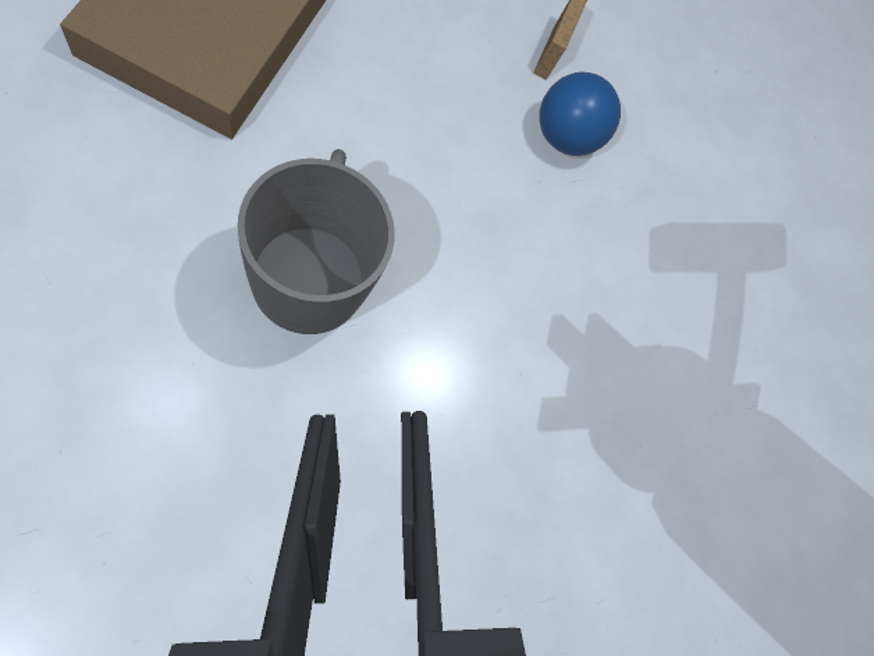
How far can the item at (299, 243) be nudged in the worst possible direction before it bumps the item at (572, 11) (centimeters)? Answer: 22.4
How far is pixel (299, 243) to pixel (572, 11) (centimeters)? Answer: 31.4
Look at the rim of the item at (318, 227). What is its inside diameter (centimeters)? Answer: 8.8
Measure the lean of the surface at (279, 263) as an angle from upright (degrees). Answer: 90
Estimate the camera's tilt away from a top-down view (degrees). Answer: 22
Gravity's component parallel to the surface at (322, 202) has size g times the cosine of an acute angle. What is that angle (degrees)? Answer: 4
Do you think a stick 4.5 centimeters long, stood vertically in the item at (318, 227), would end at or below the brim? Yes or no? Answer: Yes
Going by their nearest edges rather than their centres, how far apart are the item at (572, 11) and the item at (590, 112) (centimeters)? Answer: 2.4
